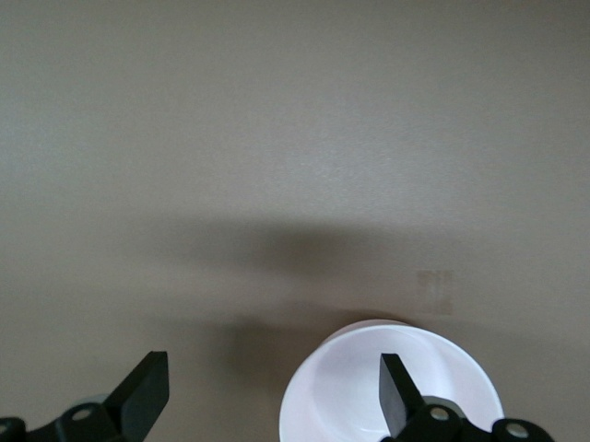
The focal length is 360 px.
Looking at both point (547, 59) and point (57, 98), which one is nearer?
point (547, 59)

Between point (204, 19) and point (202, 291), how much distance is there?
177 millimetres

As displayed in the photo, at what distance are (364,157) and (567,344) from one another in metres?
0.174

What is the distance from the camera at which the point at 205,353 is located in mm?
242

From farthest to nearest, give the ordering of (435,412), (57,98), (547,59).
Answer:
(57,98) > (547,59) > (435,412)

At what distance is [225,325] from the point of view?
24.0 centimetres

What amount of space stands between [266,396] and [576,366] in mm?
199

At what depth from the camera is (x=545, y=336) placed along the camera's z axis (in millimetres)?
223

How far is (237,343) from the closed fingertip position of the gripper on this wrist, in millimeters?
83

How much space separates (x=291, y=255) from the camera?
0.766ft

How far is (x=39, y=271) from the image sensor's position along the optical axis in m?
0.248

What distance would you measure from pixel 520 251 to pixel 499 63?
0.116 m

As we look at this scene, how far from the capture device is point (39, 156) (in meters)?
0.243

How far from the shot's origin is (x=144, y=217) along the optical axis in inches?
9.44

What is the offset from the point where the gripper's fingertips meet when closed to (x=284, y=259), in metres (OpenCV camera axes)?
(0.002, -0.040, 0.070)

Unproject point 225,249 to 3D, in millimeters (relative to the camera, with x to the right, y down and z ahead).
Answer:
(-48, 16, 236)

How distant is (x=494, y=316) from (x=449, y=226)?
0.064m

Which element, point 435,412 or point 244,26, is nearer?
point 435,412

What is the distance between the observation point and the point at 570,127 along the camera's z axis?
8.45 inches

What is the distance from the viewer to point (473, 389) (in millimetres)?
201

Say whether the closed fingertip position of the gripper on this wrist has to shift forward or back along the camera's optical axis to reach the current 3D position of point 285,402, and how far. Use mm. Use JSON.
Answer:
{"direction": "forward", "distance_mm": 36}

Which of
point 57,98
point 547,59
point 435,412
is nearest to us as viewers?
point 435,412

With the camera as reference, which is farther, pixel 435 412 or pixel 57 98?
pixel 57 98

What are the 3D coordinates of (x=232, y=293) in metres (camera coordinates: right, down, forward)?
(-0.043, 0.045, 0.238)

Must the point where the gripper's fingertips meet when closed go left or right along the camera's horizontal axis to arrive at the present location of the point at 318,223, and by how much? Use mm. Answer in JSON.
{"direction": "right", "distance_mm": 24}

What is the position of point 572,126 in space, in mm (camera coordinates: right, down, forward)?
(166, -60, 214)

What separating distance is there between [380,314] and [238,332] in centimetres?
9.5
